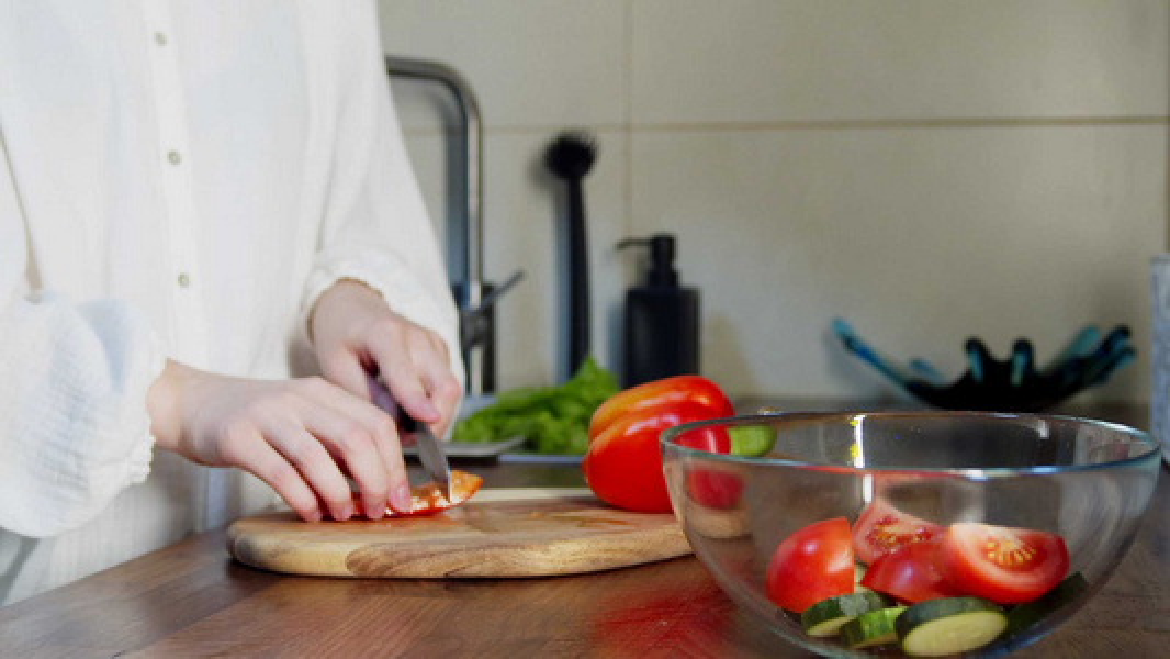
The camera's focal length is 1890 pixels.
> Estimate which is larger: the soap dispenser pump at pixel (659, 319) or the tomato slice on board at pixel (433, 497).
The soap dispenser pump.
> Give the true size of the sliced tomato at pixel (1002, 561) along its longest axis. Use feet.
0.2 feet.
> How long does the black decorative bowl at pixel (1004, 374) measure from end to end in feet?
0.9 feet.
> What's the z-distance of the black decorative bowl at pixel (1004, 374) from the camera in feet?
6.3 feet.
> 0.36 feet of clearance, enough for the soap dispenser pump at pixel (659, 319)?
Yep.
